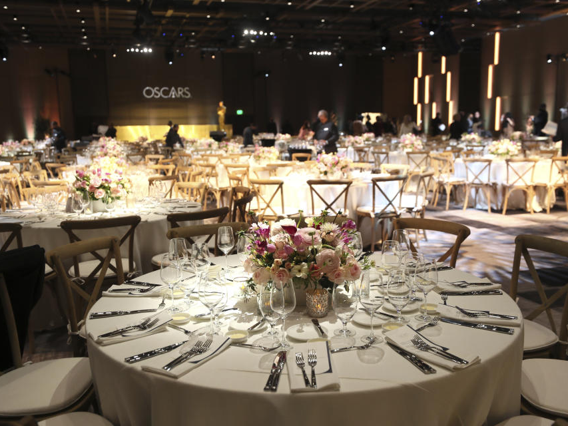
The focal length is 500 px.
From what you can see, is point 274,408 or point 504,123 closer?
point 274,408

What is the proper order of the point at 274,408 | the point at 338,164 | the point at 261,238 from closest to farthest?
1. the point at 274,408
2. the point at 261,238
3. the point at 338,164

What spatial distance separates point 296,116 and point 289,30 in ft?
18.7

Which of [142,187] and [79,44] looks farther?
[79,44]

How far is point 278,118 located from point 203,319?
74.3 ft

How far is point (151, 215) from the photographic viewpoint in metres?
4.53

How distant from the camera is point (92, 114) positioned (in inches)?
857

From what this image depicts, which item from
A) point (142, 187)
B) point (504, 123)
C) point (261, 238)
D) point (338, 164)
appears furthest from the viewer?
point (504, 123)

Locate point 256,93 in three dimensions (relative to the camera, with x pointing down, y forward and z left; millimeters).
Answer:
(-5709, 23740, 1305)

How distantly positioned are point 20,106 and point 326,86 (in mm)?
13461

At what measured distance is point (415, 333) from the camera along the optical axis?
1868mm

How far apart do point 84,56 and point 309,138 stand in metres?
13.1

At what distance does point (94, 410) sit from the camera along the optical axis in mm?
2459

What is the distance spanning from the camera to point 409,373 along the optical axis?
156 centimetres

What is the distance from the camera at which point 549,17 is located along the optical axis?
1535 cm

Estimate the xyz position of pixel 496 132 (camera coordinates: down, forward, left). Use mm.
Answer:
(-2894, 18005, -7662)

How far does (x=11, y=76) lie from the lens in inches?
738

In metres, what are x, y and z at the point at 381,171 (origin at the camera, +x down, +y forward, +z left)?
(-0.65, 7.80, -1.53)

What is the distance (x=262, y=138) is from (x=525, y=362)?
1443cm

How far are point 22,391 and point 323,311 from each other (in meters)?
1.31

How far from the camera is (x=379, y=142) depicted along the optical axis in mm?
14392

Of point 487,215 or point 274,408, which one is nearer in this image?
point 274,408

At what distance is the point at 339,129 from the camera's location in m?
24.5
